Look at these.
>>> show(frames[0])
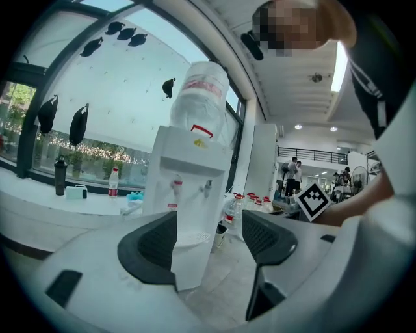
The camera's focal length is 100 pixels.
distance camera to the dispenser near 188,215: 0.36 m
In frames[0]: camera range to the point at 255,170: 1.69 m
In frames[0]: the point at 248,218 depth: 0.08 m
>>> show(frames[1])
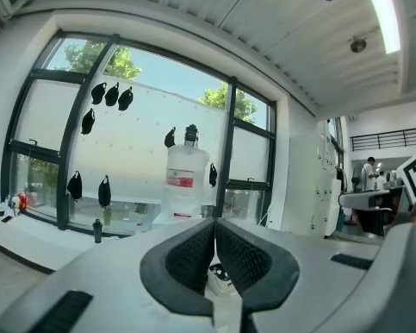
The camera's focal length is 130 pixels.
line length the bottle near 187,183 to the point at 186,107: 1.04 m
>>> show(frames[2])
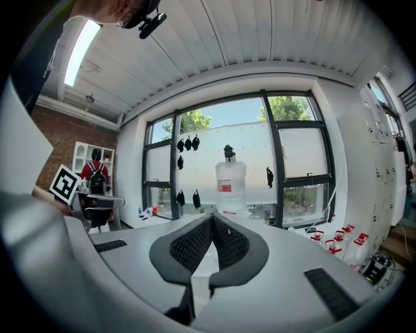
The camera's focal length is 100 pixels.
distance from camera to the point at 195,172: 1.62 m
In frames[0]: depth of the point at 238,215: 1.06 m
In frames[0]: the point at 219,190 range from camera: 0.39 m
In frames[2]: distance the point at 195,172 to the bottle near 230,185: 0.95 m
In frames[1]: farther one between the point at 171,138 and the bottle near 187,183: the point at 171,138
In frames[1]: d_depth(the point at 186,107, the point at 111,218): 0.32 m
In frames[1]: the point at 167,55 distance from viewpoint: 1.26 m
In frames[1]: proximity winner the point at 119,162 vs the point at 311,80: the point at 119,162
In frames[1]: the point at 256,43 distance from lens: 1.22 m
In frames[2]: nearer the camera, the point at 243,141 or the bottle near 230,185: the bottle near 230,185
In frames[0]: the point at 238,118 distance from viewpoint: 1.84 m
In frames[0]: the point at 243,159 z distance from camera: 1.86 m
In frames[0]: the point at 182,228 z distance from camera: 0.34 m
